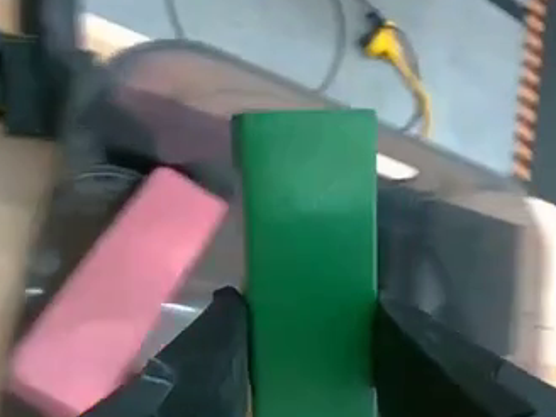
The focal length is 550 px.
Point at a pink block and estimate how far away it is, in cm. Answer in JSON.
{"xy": [75, 355], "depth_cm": 13.9}
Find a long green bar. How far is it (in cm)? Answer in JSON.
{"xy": [305, 150], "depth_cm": 9.3}
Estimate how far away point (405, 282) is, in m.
0.213
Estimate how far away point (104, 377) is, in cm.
14.2
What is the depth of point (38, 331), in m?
0.137
